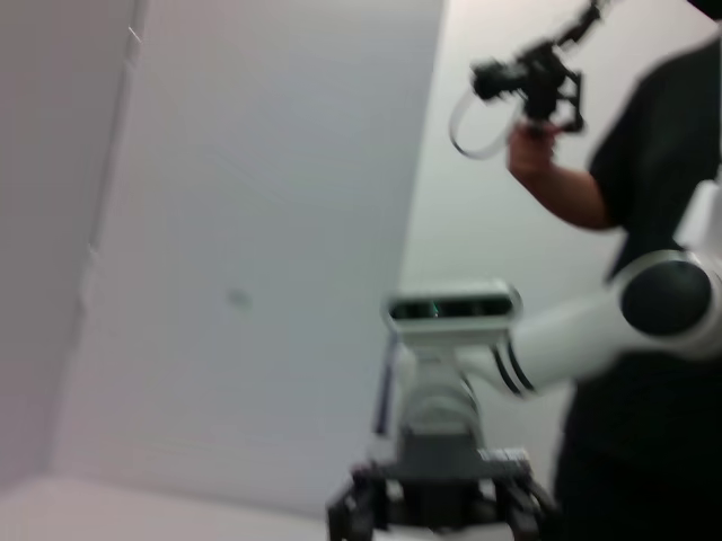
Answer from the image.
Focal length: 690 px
deeper of pixel (x=470, y=187) and pixel (x=49, y=353):
Pixel (x=470, y=187)
deeper of pixel (x=473, y=35) and pixel (x=262, y=90):
Pixel (x=473, y=35)
deeper of pixel (x=468, y=138) and pixel (x=193, y=306):
Pixel (x=468, y=138)
distance from camera to pixel (x=360, y=123):
92.2 cm
